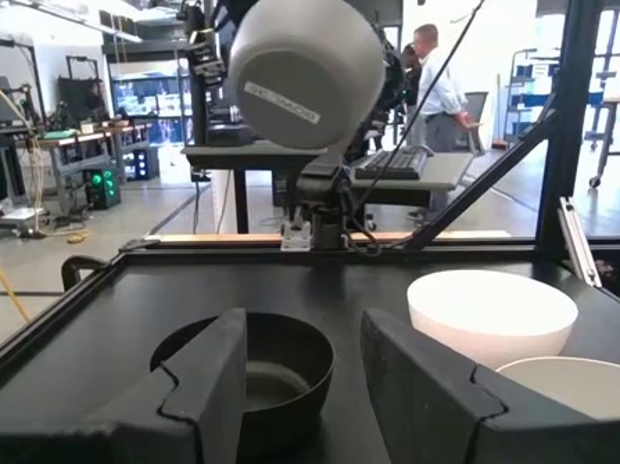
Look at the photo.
Seen from the wrist camera, the dark bowl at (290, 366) sits off the gripper axis vertically, at 8.1 inches down.
The dark bowl has a depth from the camera of 17.8 inches.
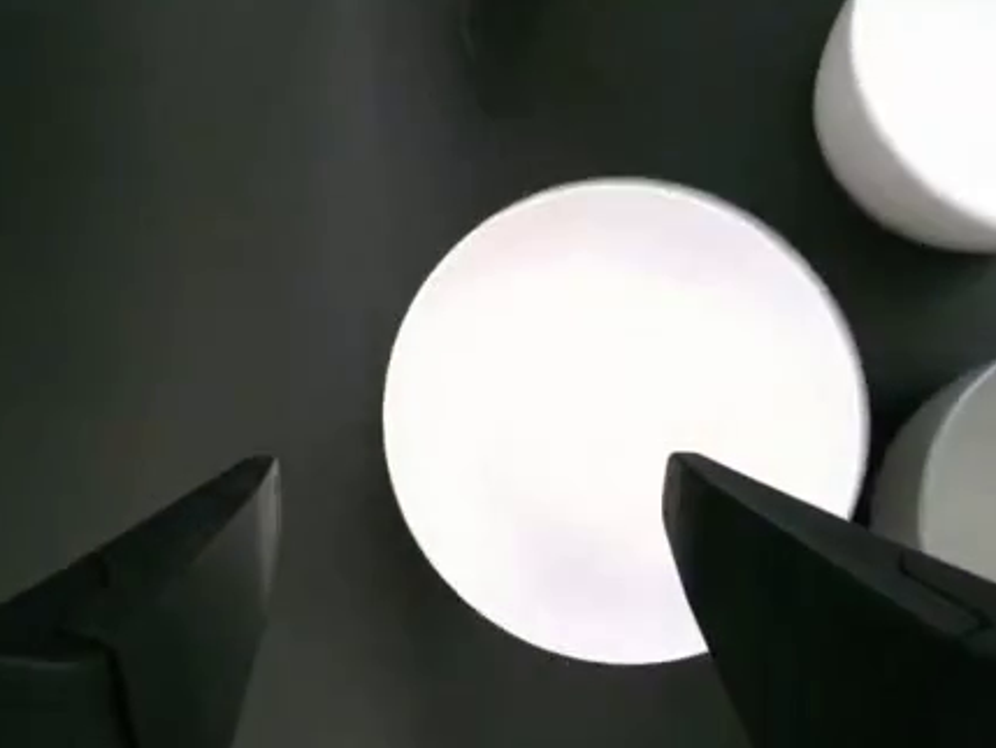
Seen from the wrist camera, the top white bowl at (983, 68) sits off the gripper axis vertically, at 2.6 inches up.
The top white bowl at (983, 68) has a depth from the camera of 12.7 inches.
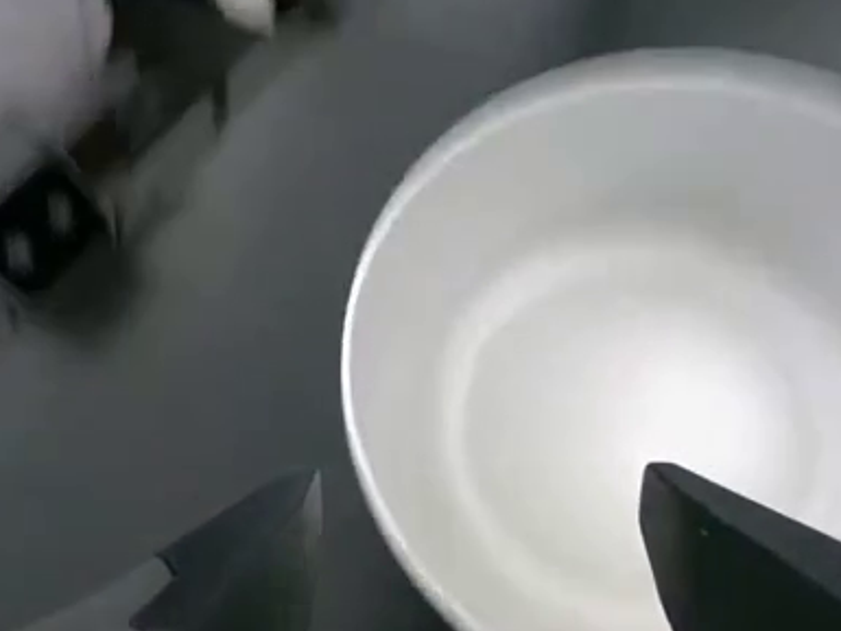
Seen from the wrist camera, the white bowl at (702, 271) sits off the gripper axis vertically, at 0.3 inches up.
The white bowl has a depth from the camera of 8.5 inches.
